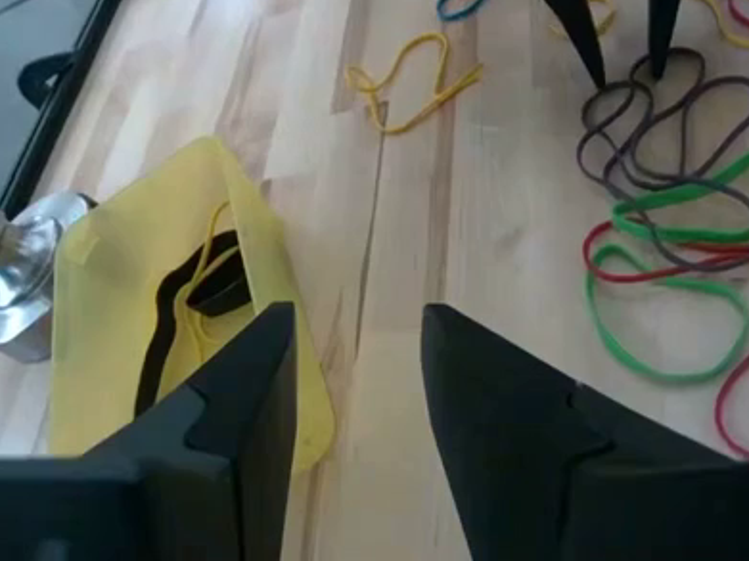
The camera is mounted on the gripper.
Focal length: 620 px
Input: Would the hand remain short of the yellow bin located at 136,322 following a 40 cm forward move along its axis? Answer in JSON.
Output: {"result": false}
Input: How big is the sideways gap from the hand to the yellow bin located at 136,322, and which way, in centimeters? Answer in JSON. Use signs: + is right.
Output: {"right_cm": -11.6}
